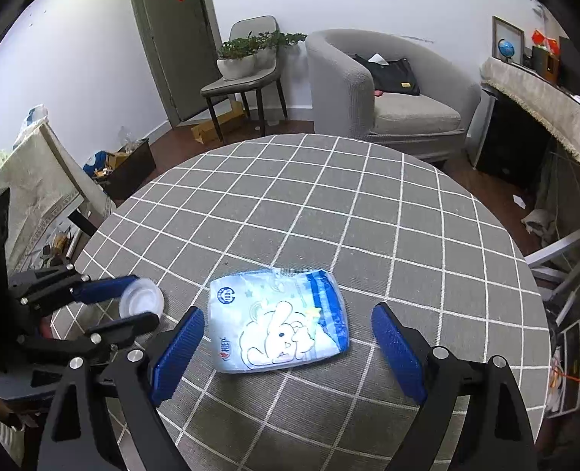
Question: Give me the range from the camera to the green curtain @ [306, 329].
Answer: Not visible

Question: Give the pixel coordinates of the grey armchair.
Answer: [383, 88]

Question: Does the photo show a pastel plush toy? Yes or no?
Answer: No

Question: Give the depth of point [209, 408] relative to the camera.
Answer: 0.102 m

